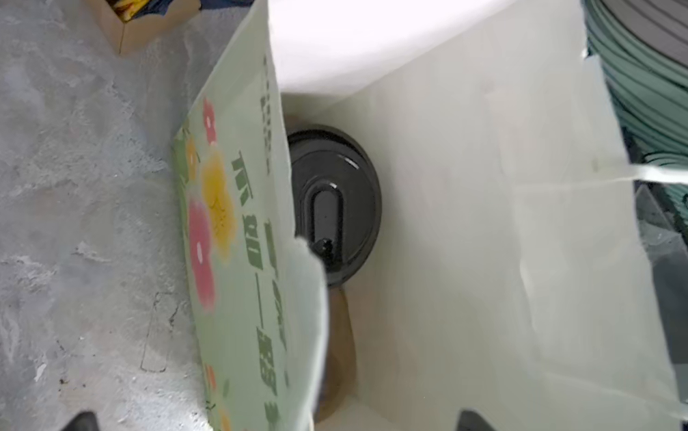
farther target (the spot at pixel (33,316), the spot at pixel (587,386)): spot at pixel (33,316)
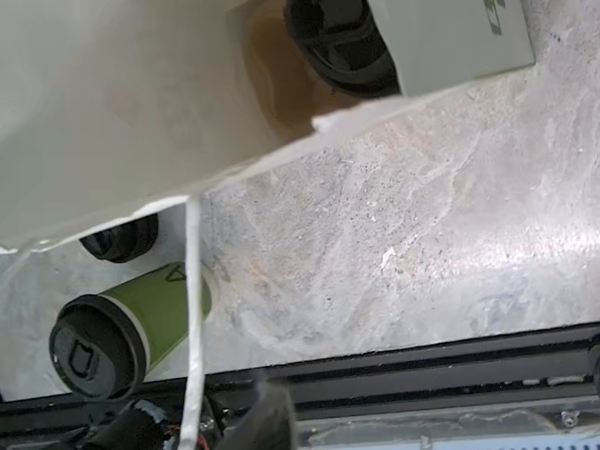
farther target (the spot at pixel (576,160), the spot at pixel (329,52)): spot at pixel (576,160)
